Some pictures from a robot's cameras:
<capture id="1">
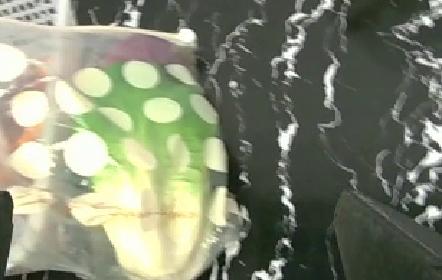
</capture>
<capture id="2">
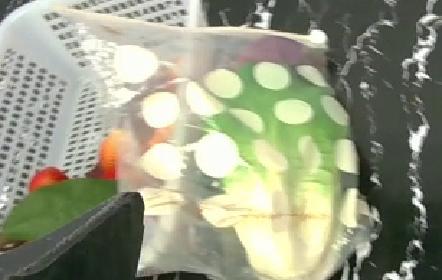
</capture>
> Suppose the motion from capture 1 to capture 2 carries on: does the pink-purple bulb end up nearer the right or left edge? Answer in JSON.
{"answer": "right"}
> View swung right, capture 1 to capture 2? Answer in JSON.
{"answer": "no"}
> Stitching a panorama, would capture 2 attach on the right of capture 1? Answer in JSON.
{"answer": "no"}
